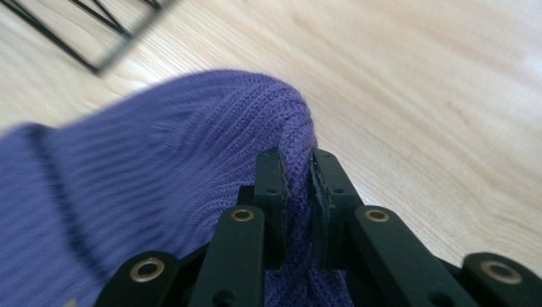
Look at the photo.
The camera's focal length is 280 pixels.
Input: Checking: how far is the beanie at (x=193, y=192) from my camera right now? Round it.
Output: 6 in
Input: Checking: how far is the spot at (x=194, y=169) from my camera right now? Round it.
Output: 6 in
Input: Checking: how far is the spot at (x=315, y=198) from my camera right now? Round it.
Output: 4 in
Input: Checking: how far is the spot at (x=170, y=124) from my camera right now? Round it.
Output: 6 in
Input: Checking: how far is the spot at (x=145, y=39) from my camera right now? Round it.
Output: 8 in
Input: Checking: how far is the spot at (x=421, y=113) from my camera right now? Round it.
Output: 7 in
